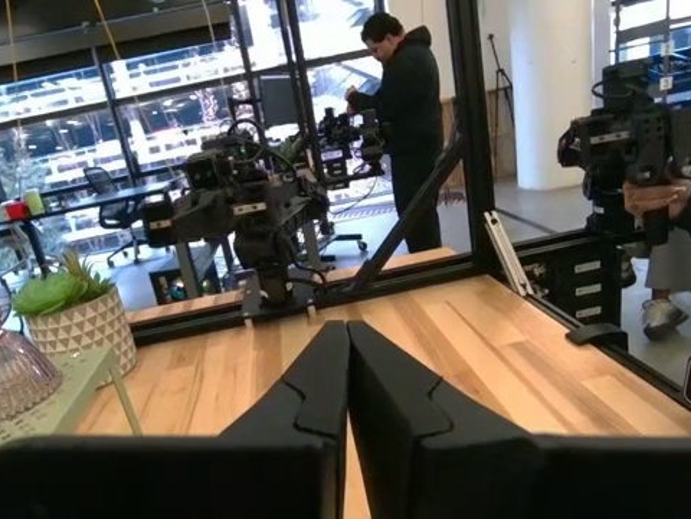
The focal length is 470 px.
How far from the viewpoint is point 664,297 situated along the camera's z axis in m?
2.159

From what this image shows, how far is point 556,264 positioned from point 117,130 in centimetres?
434.7

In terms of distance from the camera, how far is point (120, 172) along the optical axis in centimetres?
427.3

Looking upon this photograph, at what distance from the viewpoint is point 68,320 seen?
614 mm

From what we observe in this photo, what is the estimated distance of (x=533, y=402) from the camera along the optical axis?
0.483m

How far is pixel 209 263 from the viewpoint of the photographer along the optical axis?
2538 mm

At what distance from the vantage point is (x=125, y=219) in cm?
418.9

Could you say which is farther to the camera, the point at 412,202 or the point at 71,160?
the point at 71,160

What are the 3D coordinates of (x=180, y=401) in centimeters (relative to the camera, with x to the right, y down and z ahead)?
(-21.4, 18.4, 58.6)

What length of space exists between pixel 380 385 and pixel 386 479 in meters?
0.015

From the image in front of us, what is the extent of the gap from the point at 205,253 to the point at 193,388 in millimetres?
2065

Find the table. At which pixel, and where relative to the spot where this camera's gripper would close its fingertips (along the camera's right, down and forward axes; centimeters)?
(461,343), offset (14.8, 8.9, 50.9)

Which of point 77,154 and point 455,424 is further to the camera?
point 77,154

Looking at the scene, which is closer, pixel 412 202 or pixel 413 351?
pixel 413 351

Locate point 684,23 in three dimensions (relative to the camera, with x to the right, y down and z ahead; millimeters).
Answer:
(2270, -1585, 3339)

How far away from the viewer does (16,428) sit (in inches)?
11.58

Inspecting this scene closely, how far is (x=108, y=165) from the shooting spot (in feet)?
13.914

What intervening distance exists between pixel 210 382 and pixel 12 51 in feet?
15.276
